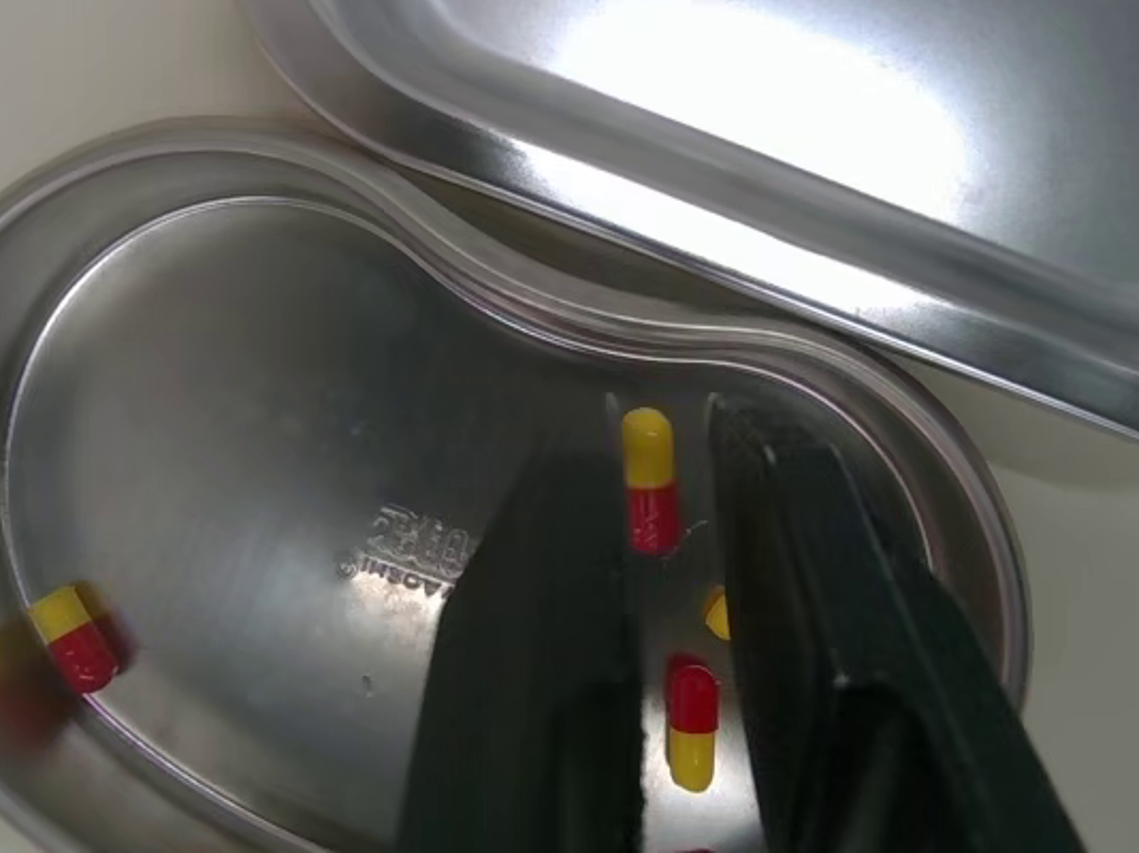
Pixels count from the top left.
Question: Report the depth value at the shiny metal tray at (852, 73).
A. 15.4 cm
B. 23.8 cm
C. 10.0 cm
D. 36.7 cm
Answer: A

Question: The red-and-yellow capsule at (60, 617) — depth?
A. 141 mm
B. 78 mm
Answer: A

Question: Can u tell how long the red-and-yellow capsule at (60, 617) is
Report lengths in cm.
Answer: 1.8 cm.

